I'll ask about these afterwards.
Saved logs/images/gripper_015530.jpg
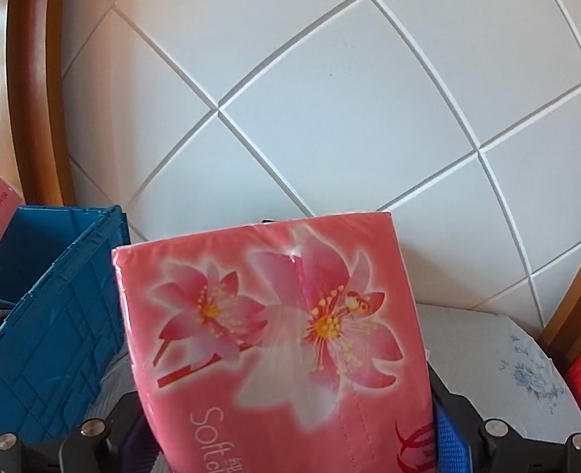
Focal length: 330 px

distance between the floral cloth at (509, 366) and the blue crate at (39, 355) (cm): 97.0
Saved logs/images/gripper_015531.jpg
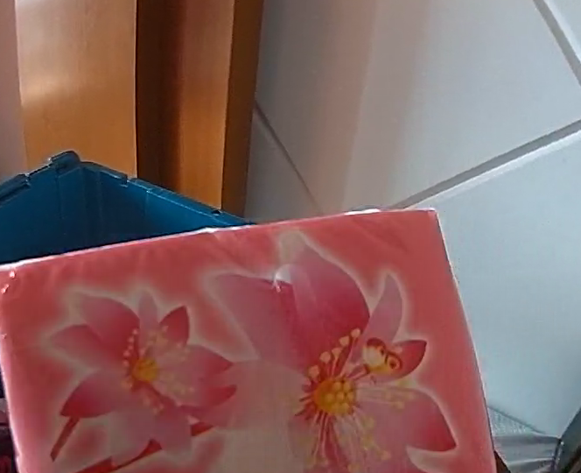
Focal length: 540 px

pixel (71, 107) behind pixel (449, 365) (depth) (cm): 67.5
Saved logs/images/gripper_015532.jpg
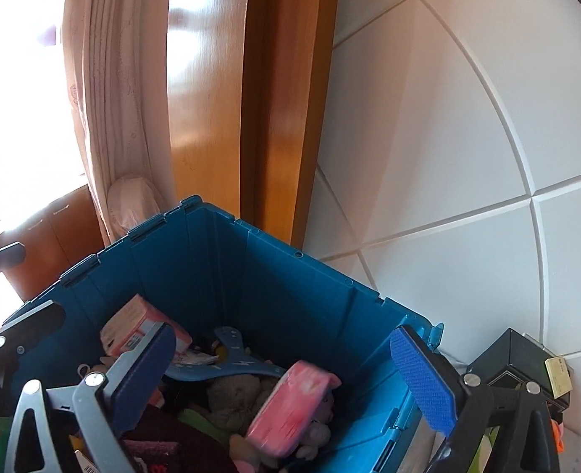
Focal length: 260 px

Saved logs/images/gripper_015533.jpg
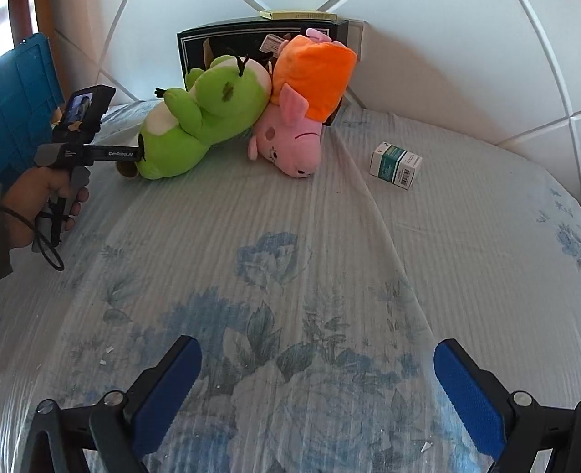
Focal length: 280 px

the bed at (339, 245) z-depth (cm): 28.4
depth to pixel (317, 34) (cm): 28.4
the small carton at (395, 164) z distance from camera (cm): 32.8
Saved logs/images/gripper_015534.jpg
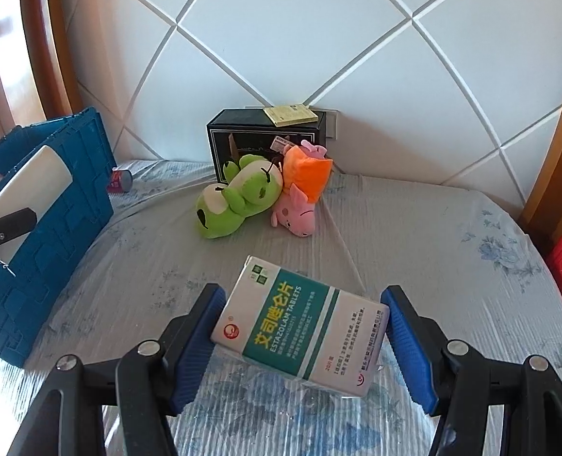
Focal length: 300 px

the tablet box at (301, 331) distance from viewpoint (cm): 9.9
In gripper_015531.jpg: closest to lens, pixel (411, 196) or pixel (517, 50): pixel (517, 50)
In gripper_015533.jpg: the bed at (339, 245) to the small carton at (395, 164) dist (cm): 13.8
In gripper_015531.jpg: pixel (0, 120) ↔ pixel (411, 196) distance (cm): 107.8
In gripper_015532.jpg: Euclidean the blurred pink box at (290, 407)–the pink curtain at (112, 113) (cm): 128.8
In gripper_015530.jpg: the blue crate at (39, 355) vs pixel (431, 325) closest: blue crate at (39, 355)
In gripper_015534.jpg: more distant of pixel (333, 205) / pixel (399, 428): pixel (333, 205)
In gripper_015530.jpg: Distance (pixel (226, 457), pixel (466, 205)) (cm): 81.5
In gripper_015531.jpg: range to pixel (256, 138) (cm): 80.6
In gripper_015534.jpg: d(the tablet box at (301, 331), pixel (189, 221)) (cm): 65.8
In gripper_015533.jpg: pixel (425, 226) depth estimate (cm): 29.9
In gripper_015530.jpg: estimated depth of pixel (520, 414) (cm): 53.8
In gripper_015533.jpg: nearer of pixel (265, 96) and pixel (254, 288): pixel (254, 288)
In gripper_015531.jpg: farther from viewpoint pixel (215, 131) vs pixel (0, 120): pixel (0, 120)
